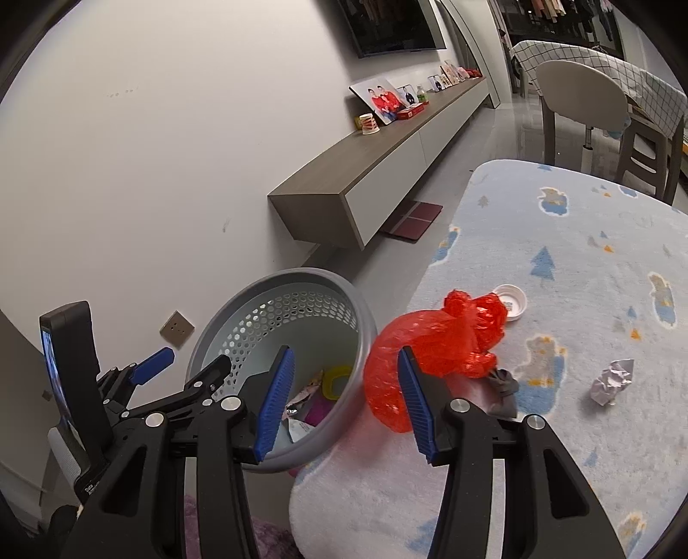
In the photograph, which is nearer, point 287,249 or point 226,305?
point 226,305

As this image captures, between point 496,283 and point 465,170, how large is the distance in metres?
1.30

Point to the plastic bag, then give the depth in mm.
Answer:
[434, 344], 142 mm

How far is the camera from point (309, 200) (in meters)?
0.72

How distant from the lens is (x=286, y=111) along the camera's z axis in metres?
0.76

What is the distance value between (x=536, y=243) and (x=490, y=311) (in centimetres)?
16.8

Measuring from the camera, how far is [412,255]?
3.146ft

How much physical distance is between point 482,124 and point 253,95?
2006mm

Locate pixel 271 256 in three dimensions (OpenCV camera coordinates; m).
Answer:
(-0.259, -0.129, 0.894)

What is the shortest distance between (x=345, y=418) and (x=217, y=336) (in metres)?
0.25

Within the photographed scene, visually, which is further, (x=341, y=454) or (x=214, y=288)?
(x=214, y=288)

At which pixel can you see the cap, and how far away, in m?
[514, 301], 0.237 m

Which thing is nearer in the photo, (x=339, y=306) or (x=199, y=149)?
(x=339, y=306)

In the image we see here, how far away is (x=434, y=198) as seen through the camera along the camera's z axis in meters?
1.14

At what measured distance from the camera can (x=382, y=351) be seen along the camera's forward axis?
0.517 ft

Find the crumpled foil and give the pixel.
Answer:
(610, 380)

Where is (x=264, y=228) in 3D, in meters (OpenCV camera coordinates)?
(-0.273, -0.220, 0.844)

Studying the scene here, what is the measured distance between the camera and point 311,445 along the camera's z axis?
20.0 cm

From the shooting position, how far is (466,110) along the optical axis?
1313mm

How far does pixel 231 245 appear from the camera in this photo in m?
0.77

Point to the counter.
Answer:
(559, 241)
